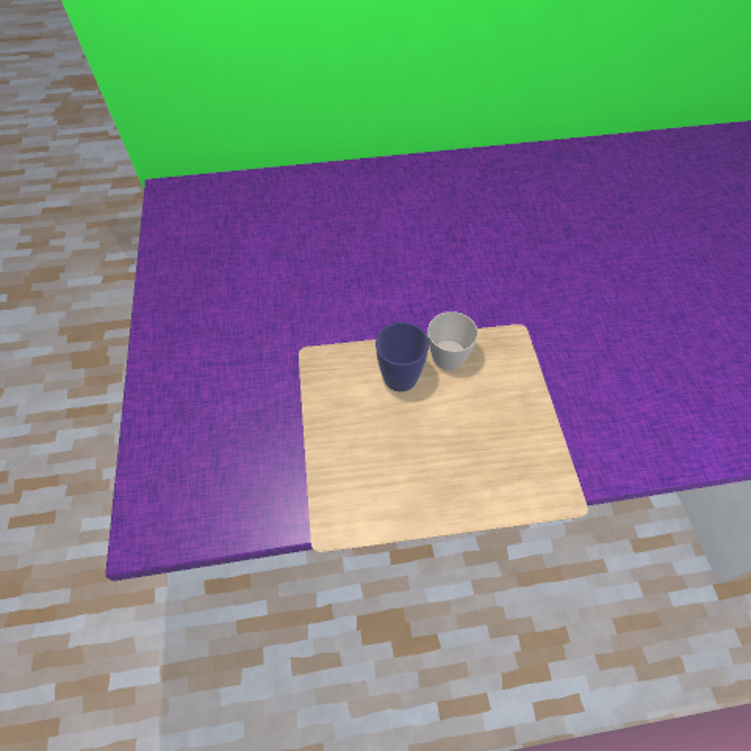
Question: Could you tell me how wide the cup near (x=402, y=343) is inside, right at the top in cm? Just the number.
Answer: 6.6

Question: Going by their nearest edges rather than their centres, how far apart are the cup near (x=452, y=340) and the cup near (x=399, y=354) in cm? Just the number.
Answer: 1.1

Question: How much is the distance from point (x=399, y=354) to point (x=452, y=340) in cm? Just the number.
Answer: 8.8

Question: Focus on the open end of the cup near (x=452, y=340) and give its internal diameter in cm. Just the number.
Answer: 6.8

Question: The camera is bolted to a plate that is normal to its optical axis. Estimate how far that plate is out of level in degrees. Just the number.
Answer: 33

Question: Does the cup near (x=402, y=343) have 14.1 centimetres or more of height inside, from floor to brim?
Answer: no

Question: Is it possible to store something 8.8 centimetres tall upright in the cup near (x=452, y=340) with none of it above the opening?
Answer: no

